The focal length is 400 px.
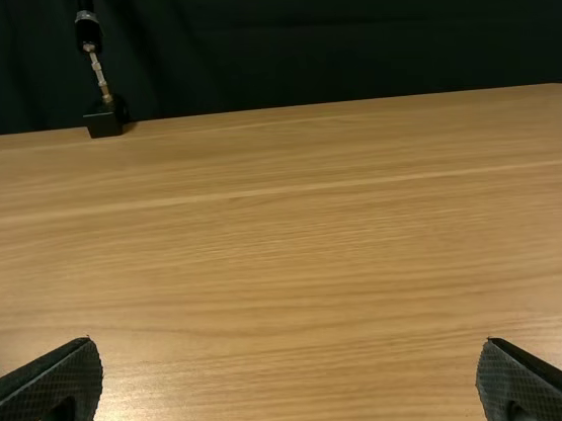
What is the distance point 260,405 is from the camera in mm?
230

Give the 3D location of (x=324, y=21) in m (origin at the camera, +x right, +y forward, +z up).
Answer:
(0.070, 0.629, 0.302)

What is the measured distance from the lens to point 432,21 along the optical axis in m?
0.628

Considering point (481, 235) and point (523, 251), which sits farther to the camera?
point (481, 235)

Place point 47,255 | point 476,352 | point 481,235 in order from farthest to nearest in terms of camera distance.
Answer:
point 47,255 → point 481,235 → point 476,352

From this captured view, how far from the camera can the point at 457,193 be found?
1.262 ft

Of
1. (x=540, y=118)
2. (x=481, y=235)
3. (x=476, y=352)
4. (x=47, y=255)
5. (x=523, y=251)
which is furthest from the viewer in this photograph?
(x=540, y=118)

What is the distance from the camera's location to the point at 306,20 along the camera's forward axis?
62.8 cm

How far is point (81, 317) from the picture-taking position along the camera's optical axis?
0.297 m

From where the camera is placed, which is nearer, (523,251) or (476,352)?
(476,352)

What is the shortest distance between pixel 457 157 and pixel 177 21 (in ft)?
1.562

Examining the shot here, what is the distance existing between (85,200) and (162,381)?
26.0 centimetres

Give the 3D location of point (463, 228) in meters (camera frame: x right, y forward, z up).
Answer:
(0.161, 0.342, -0.016)

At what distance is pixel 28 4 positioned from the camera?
58.9 cm

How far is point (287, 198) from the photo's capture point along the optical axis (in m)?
0.402

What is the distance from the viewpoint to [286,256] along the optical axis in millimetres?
332

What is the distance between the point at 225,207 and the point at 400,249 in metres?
0.175

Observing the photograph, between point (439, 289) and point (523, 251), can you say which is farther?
point (523, 251)

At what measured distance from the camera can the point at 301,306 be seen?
287mm

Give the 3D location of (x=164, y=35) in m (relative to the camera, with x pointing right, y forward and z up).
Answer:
(-0.188, 0.642, 0.284)

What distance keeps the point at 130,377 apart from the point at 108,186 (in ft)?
0.863

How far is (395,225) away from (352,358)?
0.144 metres

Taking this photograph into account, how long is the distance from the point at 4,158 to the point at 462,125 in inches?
24.22
